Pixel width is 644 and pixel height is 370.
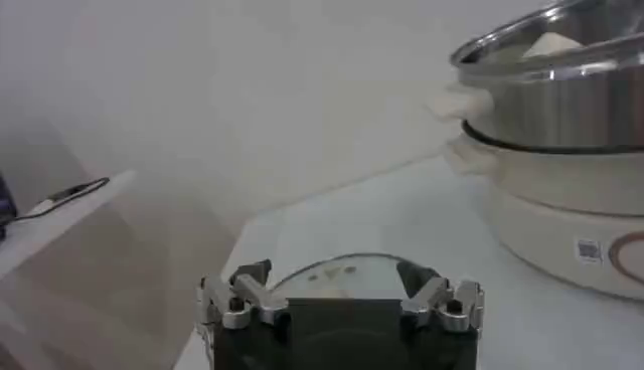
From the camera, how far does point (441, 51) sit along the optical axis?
0.596 metres

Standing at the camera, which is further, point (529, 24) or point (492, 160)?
point (529, 24)

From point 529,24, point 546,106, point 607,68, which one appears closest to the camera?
point 607,68

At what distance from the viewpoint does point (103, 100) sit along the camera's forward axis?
0.671 meters

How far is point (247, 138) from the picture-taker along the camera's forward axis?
2.265ft

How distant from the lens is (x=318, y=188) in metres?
0.731

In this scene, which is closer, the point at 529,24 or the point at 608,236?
the point at 608,236

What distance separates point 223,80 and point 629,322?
0.655m

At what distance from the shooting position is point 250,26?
0.599m

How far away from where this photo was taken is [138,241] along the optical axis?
0.819m

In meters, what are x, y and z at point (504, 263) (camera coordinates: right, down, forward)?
(0.205, 0.088, 0.367)

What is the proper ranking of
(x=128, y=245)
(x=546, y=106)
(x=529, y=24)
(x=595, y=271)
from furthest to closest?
(x=128, y=245) > (x=529, y=24) > (x=595, y=271) > (x=546, y=106)

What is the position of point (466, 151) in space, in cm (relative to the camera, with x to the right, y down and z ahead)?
(14.9, -3.5, 33.6)

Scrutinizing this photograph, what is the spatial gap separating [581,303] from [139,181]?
0.792 meters

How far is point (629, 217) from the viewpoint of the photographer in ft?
0.805

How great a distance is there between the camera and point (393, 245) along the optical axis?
0.473m

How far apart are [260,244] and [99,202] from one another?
274 mm

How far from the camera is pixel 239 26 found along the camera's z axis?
0.600 meters

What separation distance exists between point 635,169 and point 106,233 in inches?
37.65

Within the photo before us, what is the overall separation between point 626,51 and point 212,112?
0.623 m

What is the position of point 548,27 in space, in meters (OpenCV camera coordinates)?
(0.274, -0.189, 0.395)

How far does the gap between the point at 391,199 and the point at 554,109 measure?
36.7 cm
